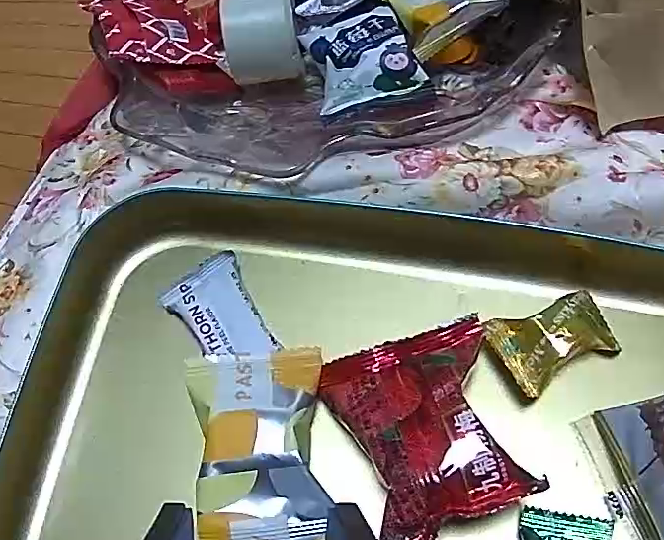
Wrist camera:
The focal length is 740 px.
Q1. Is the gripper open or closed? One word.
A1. Open

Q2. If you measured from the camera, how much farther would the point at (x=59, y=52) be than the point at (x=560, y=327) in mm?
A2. 622 mm

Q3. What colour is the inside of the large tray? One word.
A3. Gold

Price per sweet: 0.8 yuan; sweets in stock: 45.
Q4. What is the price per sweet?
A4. 0.8 yuan

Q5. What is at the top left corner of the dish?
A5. It is a red packet with a white pattern.

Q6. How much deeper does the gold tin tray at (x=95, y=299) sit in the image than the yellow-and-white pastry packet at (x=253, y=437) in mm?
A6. 52 mm

